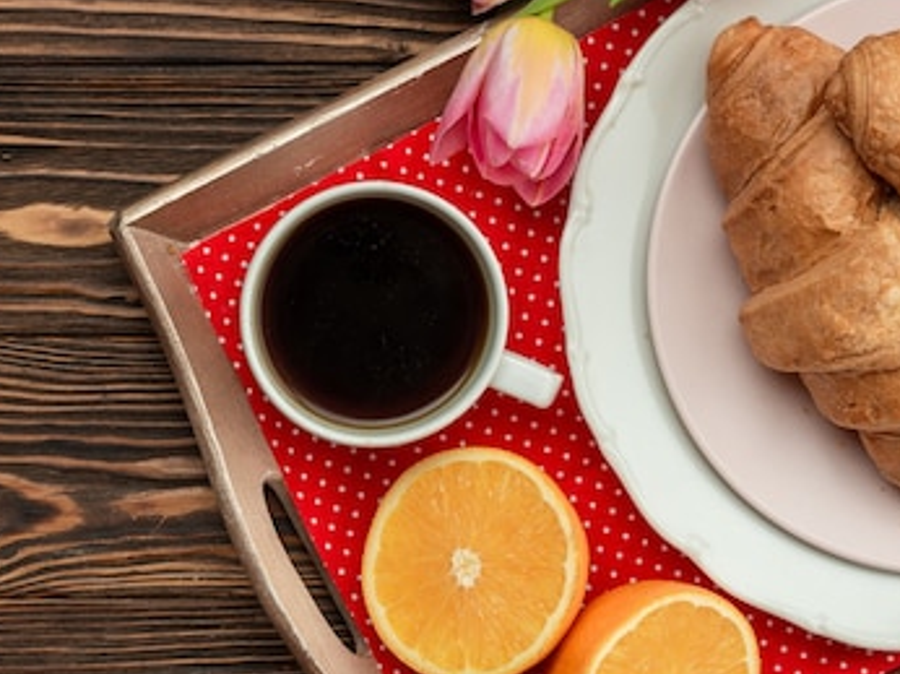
Question: How much jaw opening does the cup rim near (409, 420) require?
Answer: 8.4 centimeters

Question: Quick check: width of the white cup near (381, 316)?
Answer: 8.4 centimeters

Question: Straight-line distance, the orange slice near (474, 566) to the croissant near (857, 279)?
Answer: 14.8 centimeters

